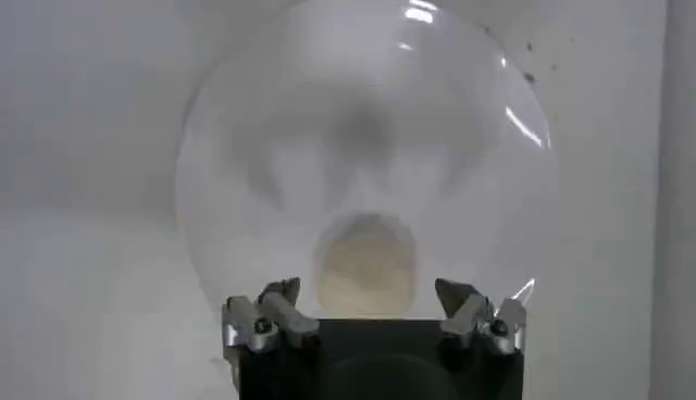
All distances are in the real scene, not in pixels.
est. distance point (415, 138) to point (517, 54)	134mm
estimated 3D distance, point (246, 75) to point (442, 233)	214mm
point (73, 298) range from camera	277mm
